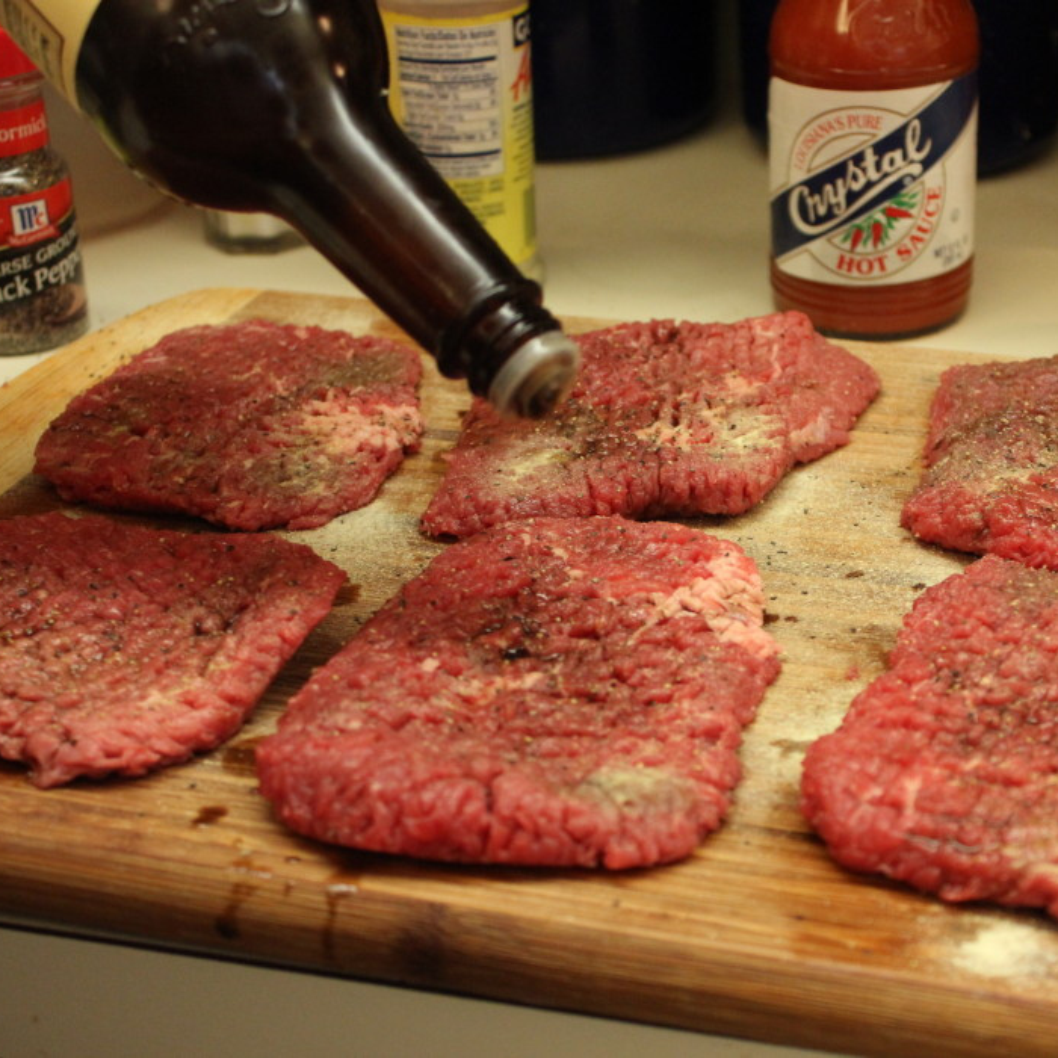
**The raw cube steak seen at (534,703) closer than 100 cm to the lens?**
Yes.

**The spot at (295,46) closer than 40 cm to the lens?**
No.

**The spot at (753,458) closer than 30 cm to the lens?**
No.

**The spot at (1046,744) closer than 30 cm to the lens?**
No.

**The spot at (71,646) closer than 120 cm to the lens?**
Yes.

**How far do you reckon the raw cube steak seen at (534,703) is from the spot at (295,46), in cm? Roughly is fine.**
I'd say 16 cm.

